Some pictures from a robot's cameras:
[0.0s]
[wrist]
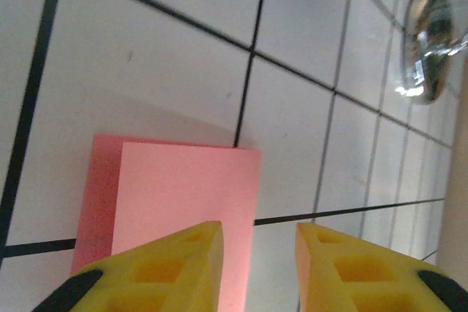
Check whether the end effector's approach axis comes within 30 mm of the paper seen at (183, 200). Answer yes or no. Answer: no
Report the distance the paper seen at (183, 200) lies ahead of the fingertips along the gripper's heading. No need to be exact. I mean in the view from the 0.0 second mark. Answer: 43 mm
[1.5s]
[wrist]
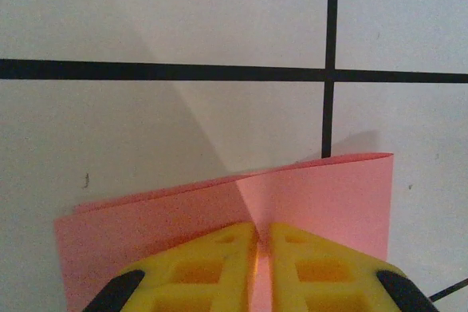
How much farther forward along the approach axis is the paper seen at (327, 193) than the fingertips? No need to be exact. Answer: 12 mm
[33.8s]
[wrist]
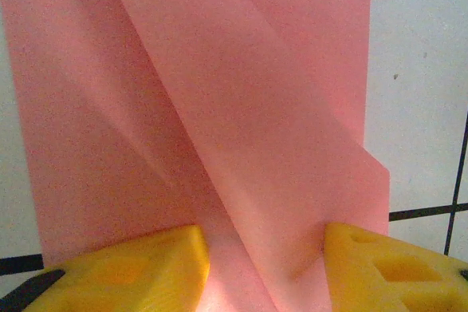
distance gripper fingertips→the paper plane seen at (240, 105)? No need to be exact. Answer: 40 mm
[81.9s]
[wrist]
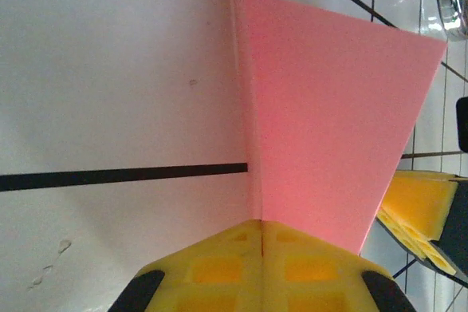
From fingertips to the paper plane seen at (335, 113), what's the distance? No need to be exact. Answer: 60 mm
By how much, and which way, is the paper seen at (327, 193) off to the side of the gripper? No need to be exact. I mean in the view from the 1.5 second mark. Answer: right: 22 mm
